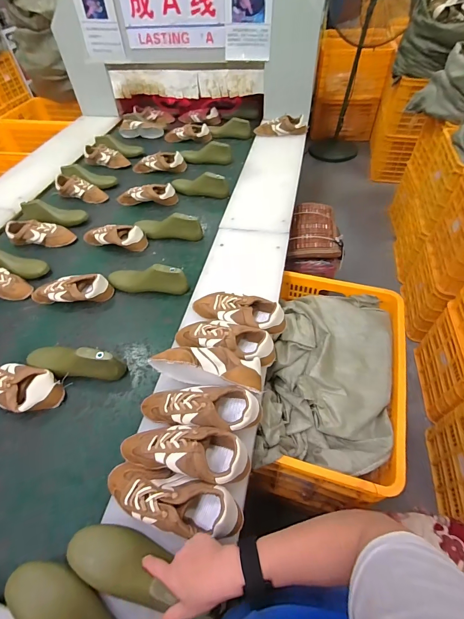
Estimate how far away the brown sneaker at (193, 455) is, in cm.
59.6
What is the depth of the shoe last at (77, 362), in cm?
78.7
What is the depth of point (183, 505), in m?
0.502
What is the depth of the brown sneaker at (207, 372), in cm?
69.1
